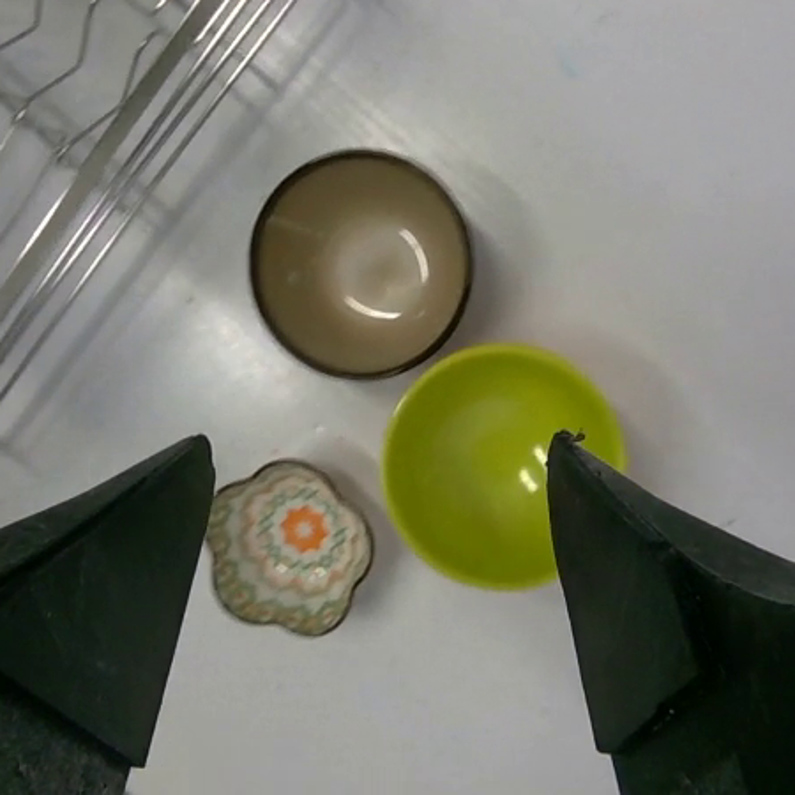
The camera is separated from the green bowl located at (470, 428) by 34.6 cm.
The left-right offset of the green bowl located at (470, 428) with respect to the end effector is 3.9 cm right.
The arm's lateral step to align the jaws with the brown bowl located at (361, 257) is 1.8 cm left.
The approach depth from the fingertips to the patterned bowl located at (290, 543) is about 10.3 cm.
The sideways correction needed to align the end effector with the patterned bowl located at (290, 543) is 6.1 cm left.
Along the gripper's pointing direction, the brown bowl located at (361, 257) lies ahead of the fingertips by 21.3 cm.
Relative to the end effector, the rack located at (20, 96) falls on the left.
